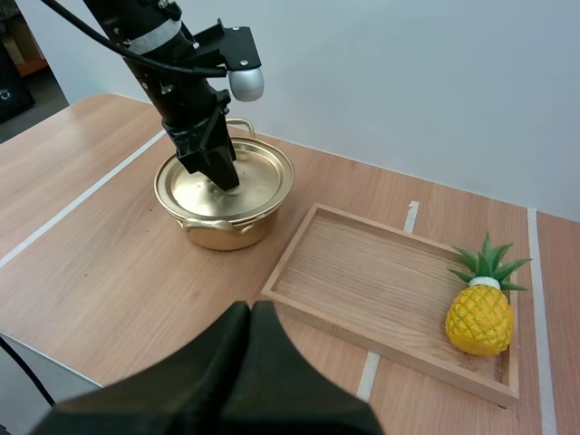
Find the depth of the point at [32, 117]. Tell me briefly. Close to 189.9 cm.
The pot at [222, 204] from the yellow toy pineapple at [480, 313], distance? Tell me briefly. approx 28.8 cm
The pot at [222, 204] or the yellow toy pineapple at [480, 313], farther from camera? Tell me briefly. The pot, by depth.
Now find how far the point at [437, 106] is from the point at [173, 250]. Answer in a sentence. I get 40.2 cm.
